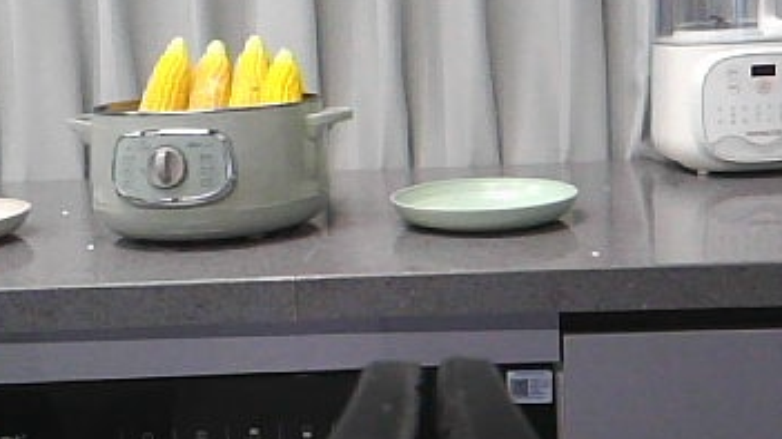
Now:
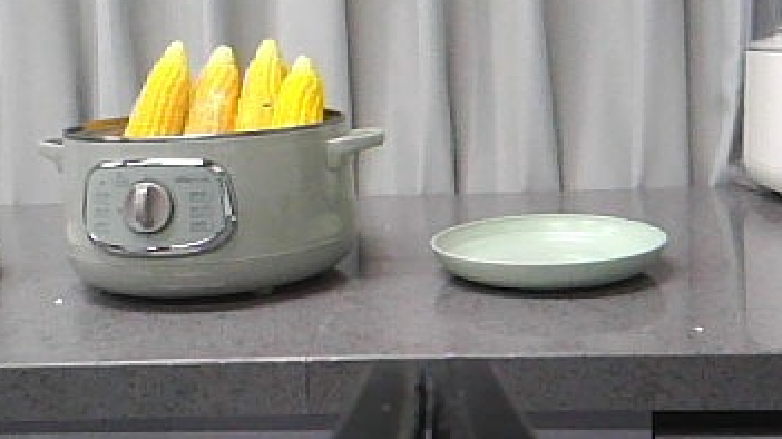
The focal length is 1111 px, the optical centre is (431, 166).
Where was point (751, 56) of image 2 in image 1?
[656, 49]
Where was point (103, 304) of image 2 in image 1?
[127, 247]
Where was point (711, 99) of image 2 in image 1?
[626, 85]
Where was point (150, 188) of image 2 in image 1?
[168, 152]
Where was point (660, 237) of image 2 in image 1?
[572, 191]
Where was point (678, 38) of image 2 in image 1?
[597, 34]
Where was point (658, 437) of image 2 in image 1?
[565, 335]
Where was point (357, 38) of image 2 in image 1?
[325, 34]
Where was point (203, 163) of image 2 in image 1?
[209, 132]
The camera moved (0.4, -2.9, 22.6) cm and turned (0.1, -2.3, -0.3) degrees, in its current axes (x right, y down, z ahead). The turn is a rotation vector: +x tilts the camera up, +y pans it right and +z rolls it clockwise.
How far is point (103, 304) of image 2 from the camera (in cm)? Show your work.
Same point in image 1: (127, 247)
Lens distortion: small
Corrected for the turn = (127, 247) rotated by (-0.1, 2.3, 0.3) degrees = (174, 247)
Shift in x = 174 - 103 = 71 px
Pixels from centre = 174 - 431 = -257 px
Depth = (focal length * move right - pixels from centre * move ahead) / shift = (1111 * 0.4 - (-257) * 22.6) / 71 = (444.4 - (-5808.2)) / 71 = 6252.6 / 71 = 88.1 cm
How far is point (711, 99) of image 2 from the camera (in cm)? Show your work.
Same point in image 1: (626, 85)
Lens distortion: small
Corrected for the turn = (626, 85) rotated by (-0.1, 2.3, 0.3) degrees = (673, 87)
Shift in x = 673 - 711 = -38 px
Pixels from centre = 673 - 431 = 242 px
Depth = (focal length * move right - pixels from centre * move ahead) / shift = (1111 * 0.4 - 242 * 22.6) / (-38) = (444.4 - 5469.2) / (-38) = -5024.8 / (-38) = 132.2 cm
